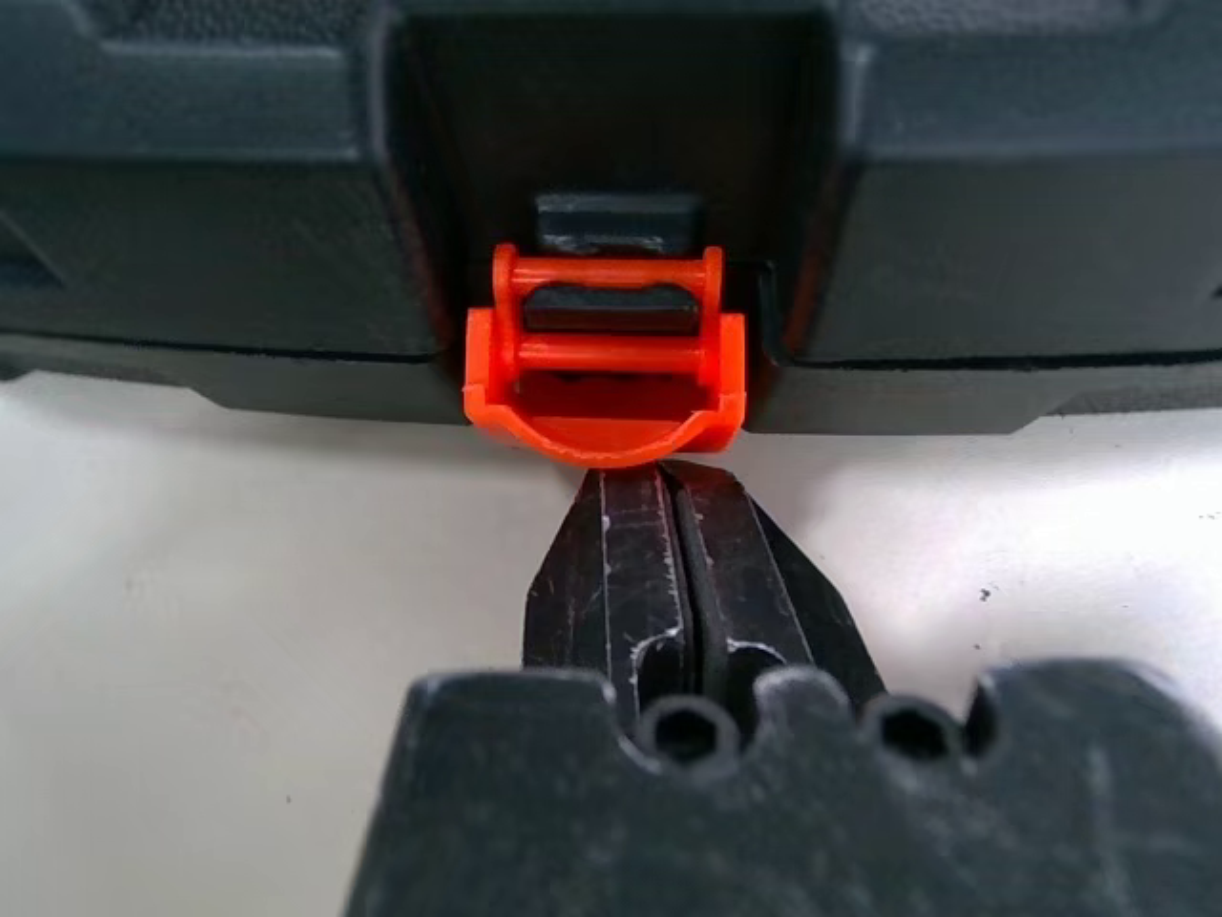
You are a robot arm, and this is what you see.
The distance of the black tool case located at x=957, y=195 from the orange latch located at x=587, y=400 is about 0.038m.
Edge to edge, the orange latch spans 0.026m.
